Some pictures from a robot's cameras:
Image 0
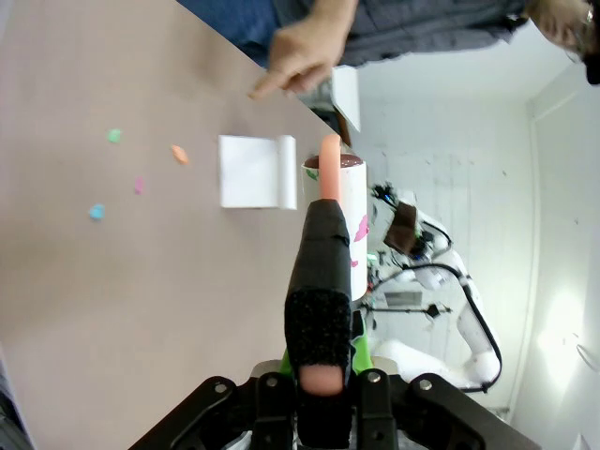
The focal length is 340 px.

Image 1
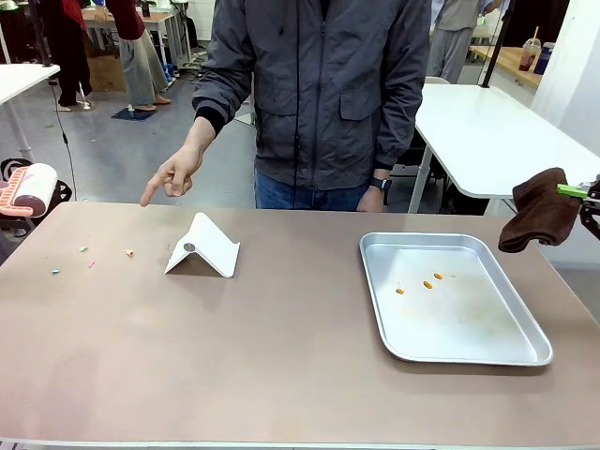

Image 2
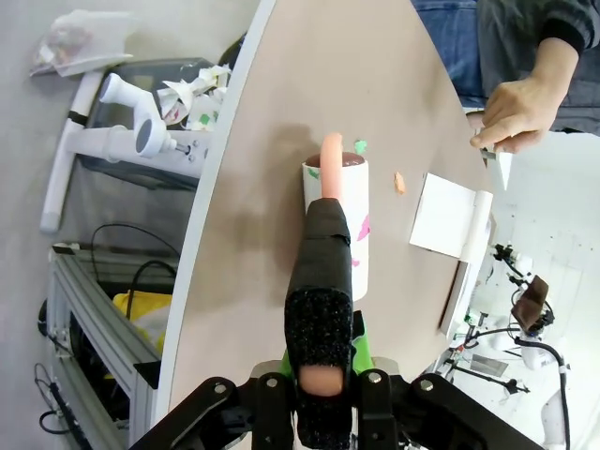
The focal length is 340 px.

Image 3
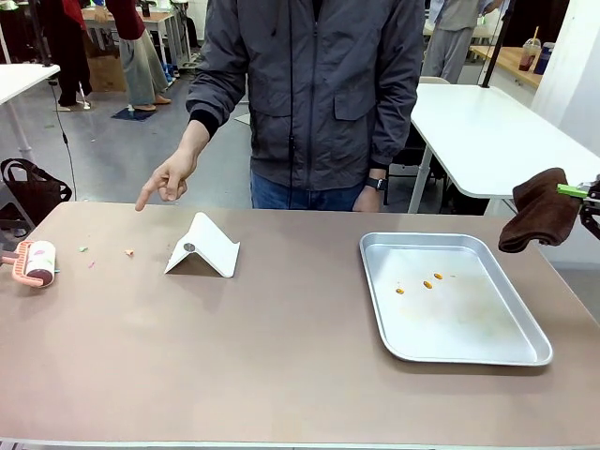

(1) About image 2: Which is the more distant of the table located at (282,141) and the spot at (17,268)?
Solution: The spot at (17,268).
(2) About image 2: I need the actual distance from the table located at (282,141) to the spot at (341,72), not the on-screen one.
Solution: Around 3.4 inches.
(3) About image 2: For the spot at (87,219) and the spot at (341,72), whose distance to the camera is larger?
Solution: The spot at (87,219).
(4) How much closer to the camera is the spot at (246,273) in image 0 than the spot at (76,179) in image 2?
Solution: 9.7 inches.
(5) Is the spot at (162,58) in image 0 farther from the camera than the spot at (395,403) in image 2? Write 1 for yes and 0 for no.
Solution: 1
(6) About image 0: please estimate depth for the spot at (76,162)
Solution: Around 9.6 inches.
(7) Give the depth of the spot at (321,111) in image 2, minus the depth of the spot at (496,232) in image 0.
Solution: -124.0 inches.
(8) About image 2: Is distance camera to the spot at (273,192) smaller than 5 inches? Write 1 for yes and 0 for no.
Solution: 0
